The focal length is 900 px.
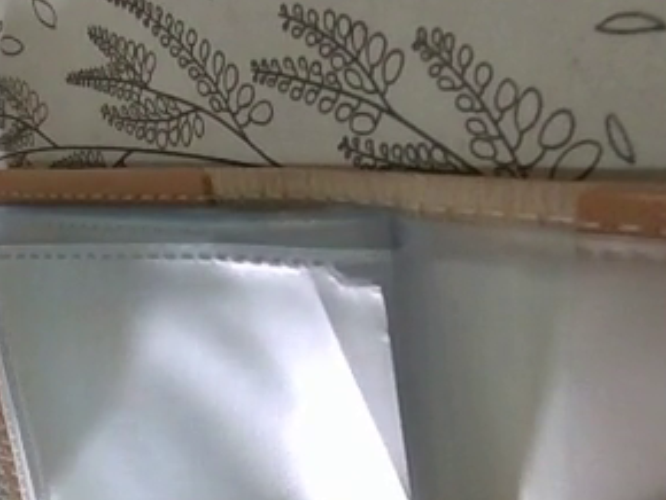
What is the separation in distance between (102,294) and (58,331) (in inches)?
0.53

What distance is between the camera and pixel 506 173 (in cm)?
7.7

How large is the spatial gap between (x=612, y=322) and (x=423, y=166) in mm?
22

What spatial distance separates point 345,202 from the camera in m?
0.089

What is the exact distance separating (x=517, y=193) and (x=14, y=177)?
8.0cm

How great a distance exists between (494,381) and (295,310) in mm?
21

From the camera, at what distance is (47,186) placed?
4.79 inches

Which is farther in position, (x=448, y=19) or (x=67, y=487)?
(x=67, y=487)

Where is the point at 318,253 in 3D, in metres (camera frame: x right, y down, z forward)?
(-0.002, 0.000, 0.086)

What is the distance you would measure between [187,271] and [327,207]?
0.018 metres

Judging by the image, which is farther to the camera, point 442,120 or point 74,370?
point 74,370

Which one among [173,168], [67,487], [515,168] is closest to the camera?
[515,168]

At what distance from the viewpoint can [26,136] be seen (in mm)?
125

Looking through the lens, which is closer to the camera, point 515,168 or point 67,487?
point 515,168

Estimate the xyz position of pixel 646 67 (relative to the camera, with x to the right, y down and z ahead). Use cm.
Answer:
(2.2, -1.3, 6.8)

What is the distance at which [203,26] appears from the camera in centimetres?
9.7

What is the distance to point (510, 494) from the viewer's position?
0.264ft

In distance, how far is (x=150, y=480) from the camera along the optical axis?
112 millimetres

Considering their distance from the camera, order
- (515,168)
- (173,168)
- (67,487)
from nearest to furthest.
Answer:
(515,168), (173,168), (67,487)

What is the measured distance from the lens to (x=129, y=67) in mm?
107

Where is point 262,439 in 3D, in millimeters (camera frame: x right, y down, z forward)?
(-8, 21, 96)

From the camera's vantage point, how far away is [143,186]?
10.8 centimetres
